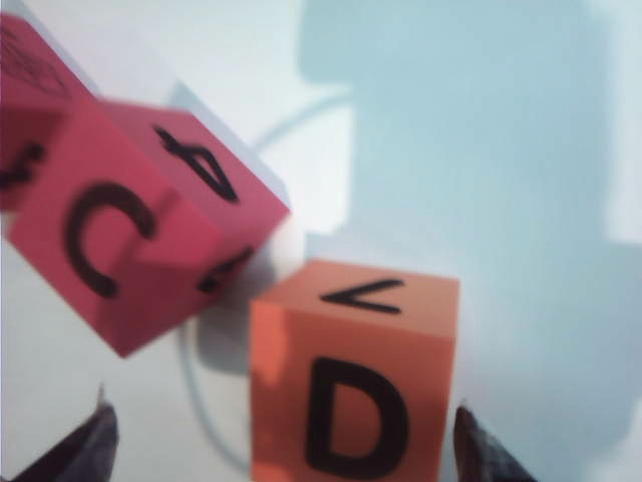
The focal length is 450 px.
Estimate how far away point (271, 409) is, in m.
0.116
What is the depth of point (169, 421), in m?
0.193
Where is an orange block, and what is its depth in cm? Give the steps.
Location: (353, 341)
Edges: (252, 371), (451, 371)
Size in pixels = 451 - 252 = 199 px
True size: about 4.8 cm
Depth = focal length * true size / size in pixels = 450 * 4.8 / 199 = 10.9 cm
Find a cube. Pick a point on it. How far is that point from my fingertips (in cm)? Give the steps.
Where the fingertips would meet: pixel (284, 417), depth: about 9.6 cm
Cube: pixel (145, 216), depth: about 11.8 cm
Ahead = object depth - fingertip depth = 11.8 - 9.6 = 2.2 cm
Right of the fingertips: about -3.8 cm
Down from the fingertips: about -4.3 cm
Total distance = sqrt(ahead^2 + right^2 + down^2) = sqrt(2.2^2 + (-3.8)^2 + (-4.3)^2) = 6.1 cm
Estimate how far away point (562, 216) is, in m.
0.136
